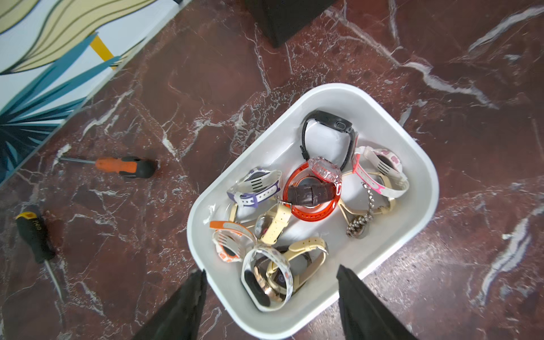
Sideways adjustment for the orange screwdriver seen at (131, 167)? -> Left 20.3 cm.
If we only count the gripper's forward direction, how far is the orange screwdriver seen at (131, 167) from the fingertips? -> 18.5 cm.
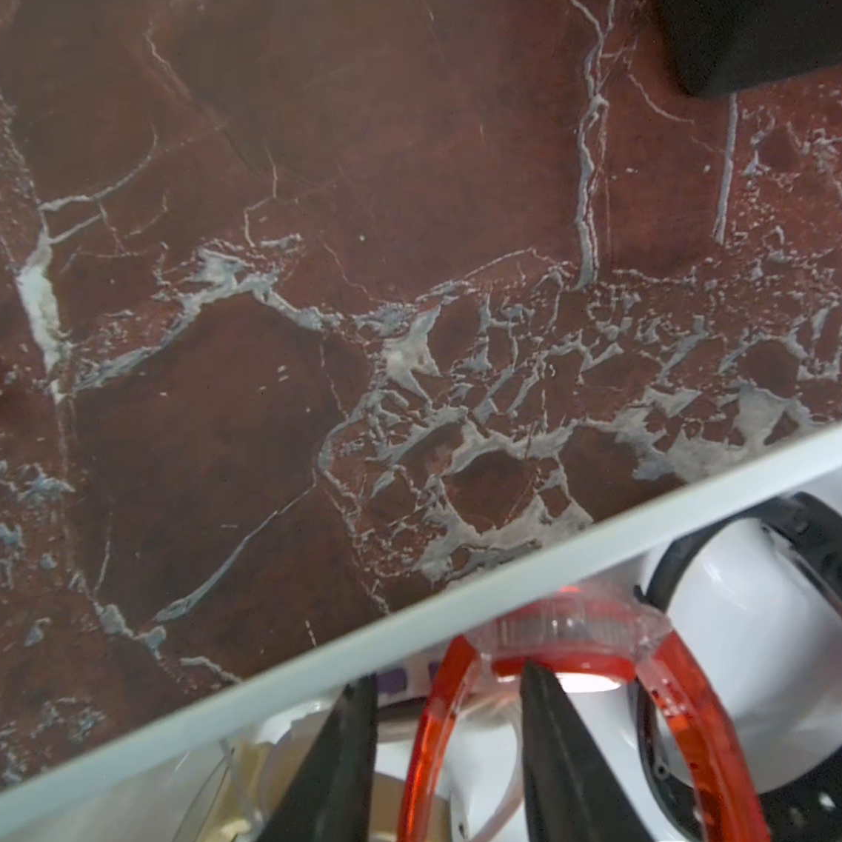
Sideways adjustment for the black watch seen at (828, 806)? -> Right 8.9 cm.
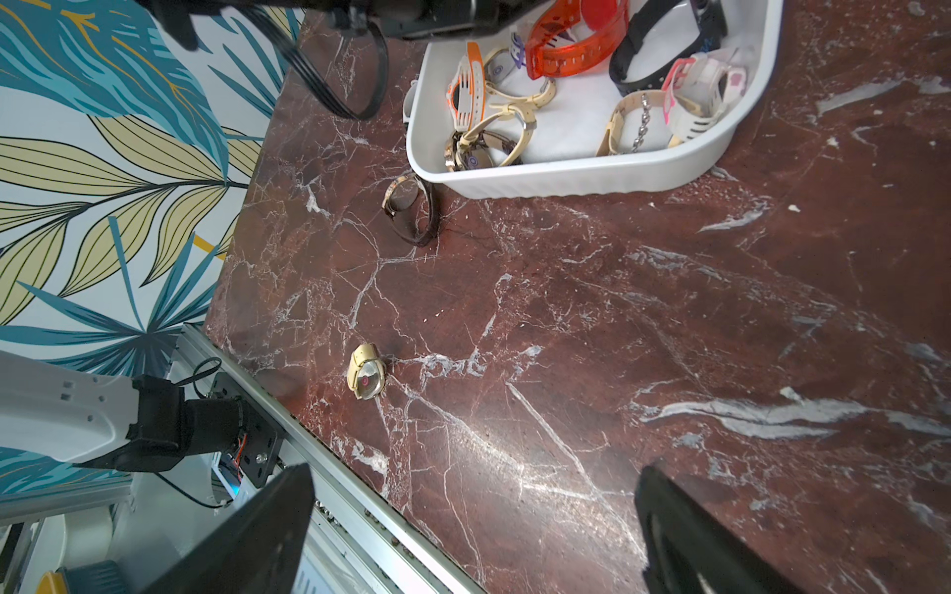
Sideways adjustment for the white storage box seen at (562, 170)? -> Right 5.7 cm.
